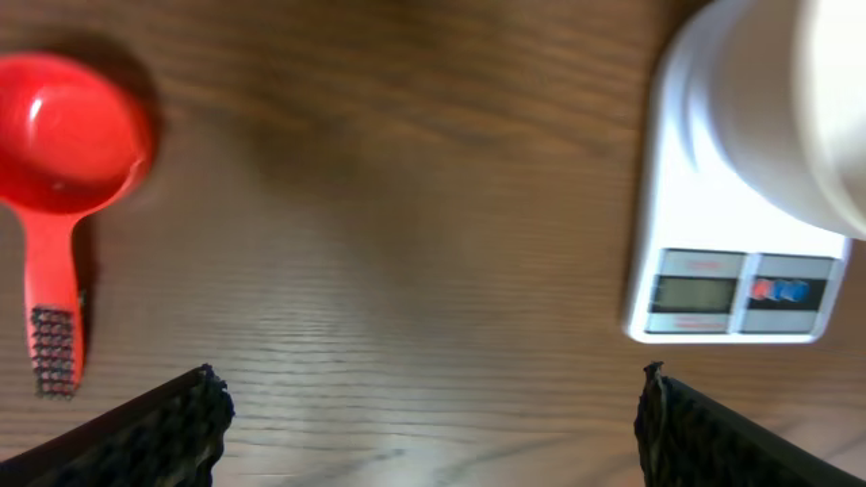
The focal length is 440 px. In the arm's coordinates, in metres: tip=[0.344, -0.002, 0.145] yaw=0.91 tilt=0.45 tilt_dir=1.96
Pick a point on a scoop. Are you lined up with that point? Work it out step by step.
Scoop: at (76, 144)
Spot straight below the gripper: (368, 286)
Offset right in the picture ≈ -0.135 m
Offset up in the picture ≈ 0.071 m
Picture right, in the arm's axes = (cos(yaw), sin(yaw)) = (cos(0.91), sin(0.91)) = (0.614, 0.790)
Picture up, in the arm's axes = (-sin(yaw), cos(yaw)) = (-0.790, 0.614)
Move = offset right × picture right + offset up × picture up = -0.135 × (0.614, 0.790) + 0.071 × (-0.790, 0.614) = (-0.139, -0.063) m
New position = tip + move = (0.344, -0.002) + (-0.139, -0.063) = (0.205, -0.065) m
Distance to move = √((-0.139)² + (-0.063)²) = 0.153 m
Lined up (within 0.02 m)? 0.153 ≥ 0.02, so no
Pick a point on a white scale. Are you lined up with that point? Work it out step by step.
White scale: at (738, 269)
Spot straight below the gripper: (368, 286)
Offset right in the picture ≈ 0.230 m
Offset up in the picture ≈ 0.009 m
Picture right, in the arm's axes = (cos(yaw), sin(yaw)) = (cos(0.91), sin(0.91)) = (0.614, 0.790)
Picture up, in the arm's axes = (-sin(yaw), cos(yaw)) = (-0.790, 0.614)
Move = offset right × picture right + offset up × picture up = 0.230 × (0.614, 0.790) + 0.009 × (-0.790, 0.614) = (0.134, 0.187) m
New position = tip + move = (0.344, -0.002) + (0.134, 0.187) = (0.478, 0.185) m
Distance to move = √(0.134² + 0.187²) = 0.230 m
Lined up (within 0.02 m)? 0.230 ≥ 0.02, so no
